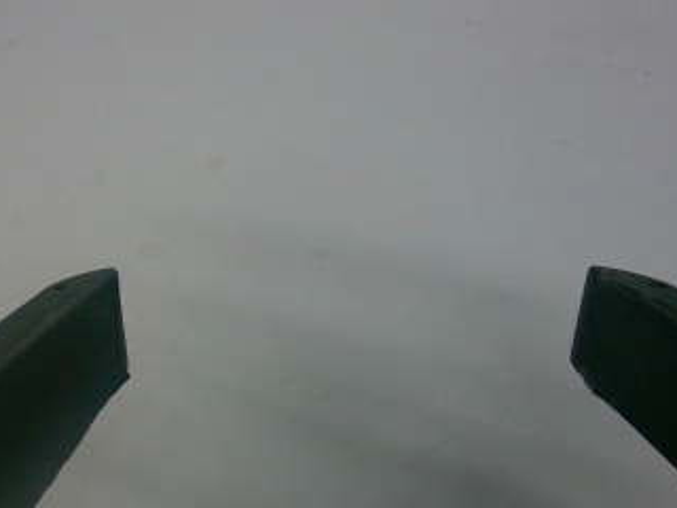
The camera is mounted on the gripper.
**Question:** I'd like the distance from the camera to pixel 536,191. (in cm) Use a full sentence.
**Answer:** Pixel 536,191 sits 17.2 cm from the camera.

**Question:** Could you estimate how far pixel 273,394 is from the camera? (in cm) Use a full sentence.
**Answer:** Seen from the camera, pixel 273,394 lies at a depth of 13.6 cm.

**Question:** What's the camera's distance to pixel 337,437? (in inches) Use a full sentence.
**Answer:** The camera sees pixel 337,437 at a depth of 5.1 in.

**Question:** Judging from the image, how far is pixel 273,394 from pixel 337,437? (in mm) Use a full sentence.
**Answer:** Measured point to point, pixel 273,394 and pixel 337,437 are 22 mm apart.

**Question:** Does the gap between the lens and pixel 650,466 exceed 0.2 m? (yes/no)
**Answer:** no

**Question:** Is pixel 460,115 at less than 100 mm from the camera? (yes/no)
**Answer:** no

